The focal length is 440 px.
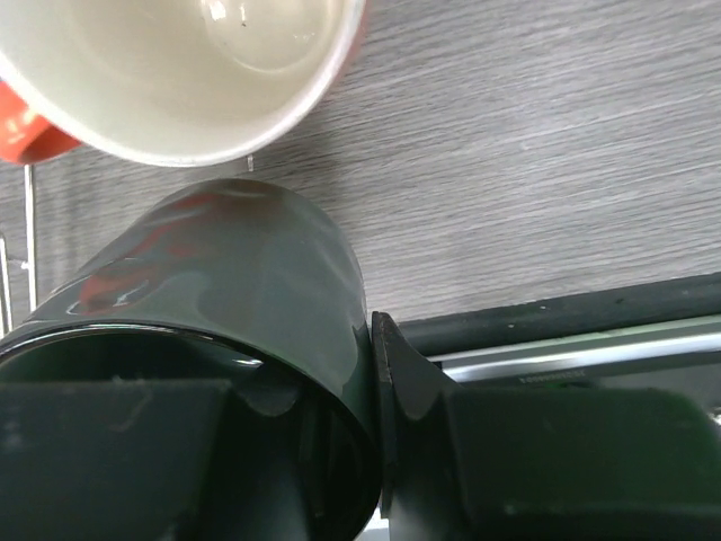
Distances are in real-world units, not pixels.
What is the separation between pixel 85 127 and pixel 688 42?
210mm

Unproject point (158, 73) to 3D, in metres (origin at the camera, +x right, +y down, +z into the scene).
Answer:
(-0.058, -0.056, 0.125)

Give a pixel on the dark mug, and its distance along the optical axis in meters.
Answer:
(227, 293), 0.090 meters

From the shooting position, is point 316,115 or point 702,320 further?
point 702,320

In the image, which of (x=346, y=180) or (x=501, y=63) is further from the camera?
(x=346, y=180)

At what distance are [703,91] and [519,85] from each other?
74 mm

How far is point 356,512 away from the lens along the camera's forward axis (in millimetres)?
100

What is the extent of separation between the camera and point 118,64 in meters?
0.110

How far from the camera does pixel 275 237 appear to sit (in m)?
0.116

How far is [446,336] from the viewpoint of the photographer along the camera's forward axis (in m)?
0.241

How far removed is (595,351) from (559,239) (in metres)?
0.072

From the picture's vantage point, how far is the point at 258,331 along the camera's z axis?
84mm

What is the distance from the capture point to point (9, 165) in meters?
0.202

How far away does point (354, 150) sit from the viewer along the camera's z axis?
0.634ft

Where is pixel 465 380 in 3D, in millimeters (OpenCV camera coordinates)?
(57, 61, 245)

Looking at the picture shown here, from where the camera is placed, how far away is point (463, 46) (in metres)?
0.174

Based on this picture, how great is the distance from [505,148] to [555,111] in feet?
0.081
